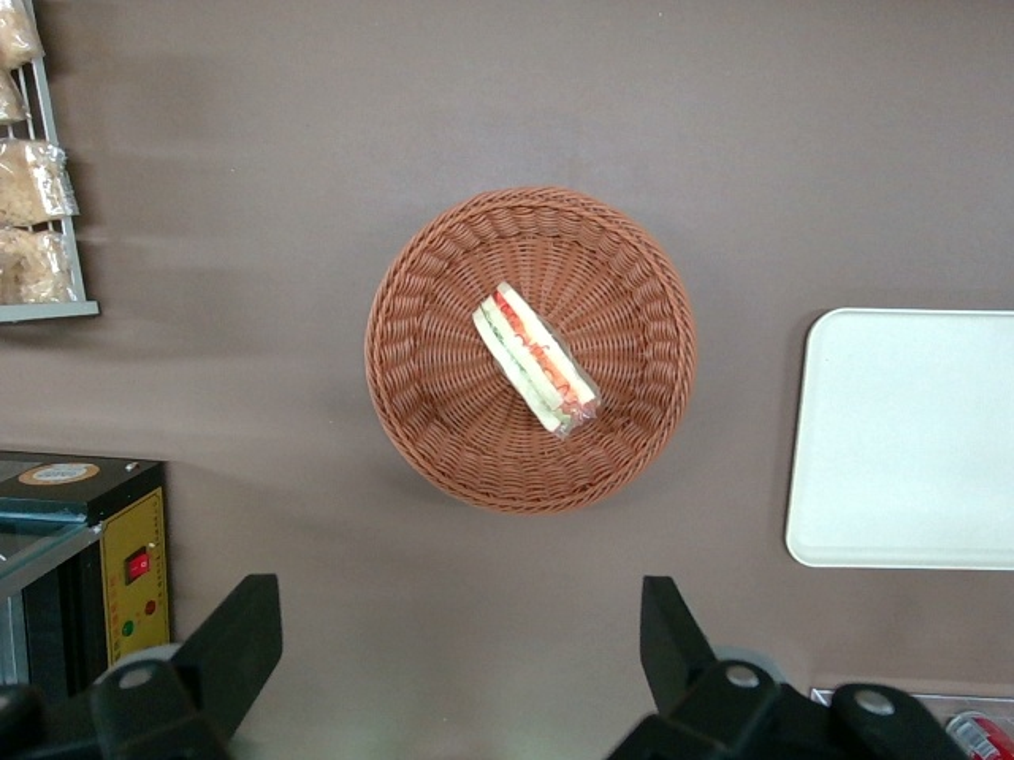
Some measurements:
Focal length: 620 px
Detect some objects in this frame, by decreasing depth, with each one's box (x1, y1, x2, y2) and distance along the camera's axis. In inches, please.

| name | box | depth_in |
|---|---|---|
| white tray | [786, 309, 1014, 570] | 24.1 |
| brown wicker basket | [366, 187, 696, 513] | 22.7 |
| metal rack | [0, 0, 98, 323] | 21.7 |
| packaged bread | [0, 230, 76, 304] | 21.6 |
| wrapped sandwich | [472, 282, 599, 439] | 20.0 |
| black and yellow machine | [0, 451, 171, 700] | 19.9 |

